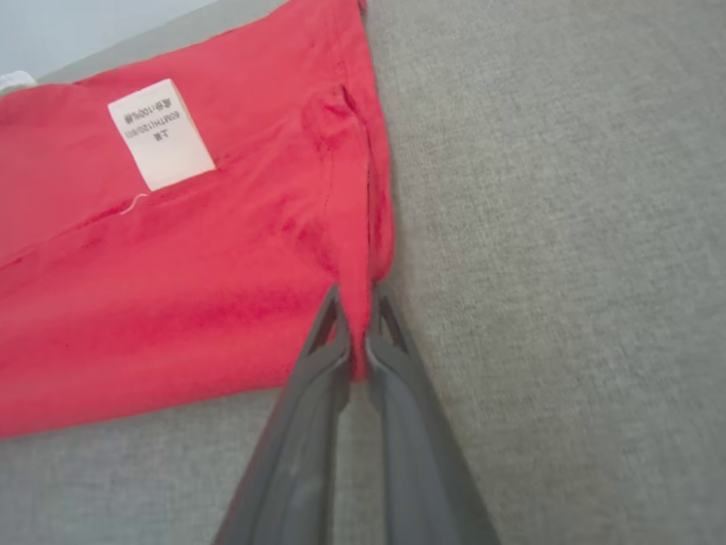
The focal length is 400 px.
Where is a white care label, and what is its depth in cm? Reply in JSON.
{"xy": [148, 112], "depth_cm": 14.1}
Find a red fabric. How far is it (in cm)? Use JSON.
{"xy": [66, 306], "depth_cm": 14.8}
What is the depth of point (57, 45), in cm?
50.8
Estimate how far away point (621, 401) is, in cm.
9.5
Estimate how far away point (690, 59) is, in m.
0.139
